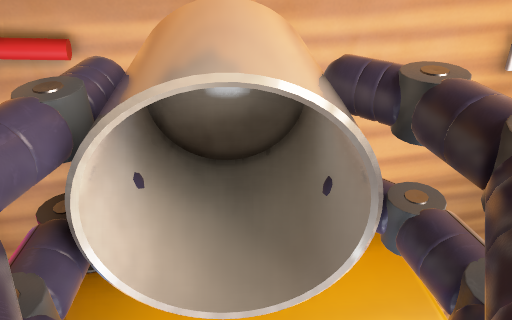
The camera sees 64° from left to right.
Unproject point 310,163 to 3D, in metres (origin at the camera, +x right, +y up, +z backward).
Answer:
(0.024, -0.002, -0.177)

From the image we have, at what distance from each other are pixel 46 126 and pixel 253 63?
5.5cm

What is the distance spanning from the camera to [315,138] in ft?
0.589

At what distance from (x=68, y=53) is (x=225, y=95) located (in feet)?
0.548

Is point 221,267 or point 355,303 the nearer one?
point 221,267

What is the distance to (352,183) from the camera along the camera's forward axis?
0.442 feet

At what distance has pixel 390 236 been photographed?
0.463 ft

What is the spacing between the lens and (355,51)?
34.6cm

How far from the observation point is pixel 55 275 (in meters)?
0.117

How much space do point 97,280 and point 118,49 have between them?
0.243 metres

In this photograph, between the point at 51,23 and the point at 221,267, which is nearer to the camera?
the point at 221,267

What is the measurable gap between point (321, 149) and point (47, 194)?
302 mm

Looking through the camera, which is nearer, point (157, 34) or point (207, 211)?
point (157, 34)

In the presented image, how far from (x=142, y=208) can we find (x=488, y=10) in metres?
0.338

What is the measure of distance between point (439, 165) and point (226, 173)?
0.306 meters

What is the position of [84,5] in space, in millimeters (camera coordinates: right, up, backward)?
(-124, 112, -294)

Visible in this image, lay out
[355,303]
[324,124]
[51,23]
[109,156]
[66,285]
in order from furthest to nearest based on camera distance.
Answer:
[355,303] > [51,23] > [324,124] > [109,156] > [66,285]

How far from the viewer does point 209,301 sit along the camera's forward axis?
0.143m

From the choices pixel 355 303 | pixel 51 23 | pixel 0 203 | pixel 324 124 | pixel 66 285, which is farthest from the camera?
pixel 355 303

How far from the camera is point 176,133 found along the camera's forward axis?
207 millimetres

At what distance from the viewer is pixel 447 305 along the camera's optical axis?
0.114 m

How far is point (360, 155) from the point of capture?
108mm

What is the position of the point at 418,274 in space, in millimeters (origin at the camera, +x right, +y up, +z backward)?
(51, -36, -127)
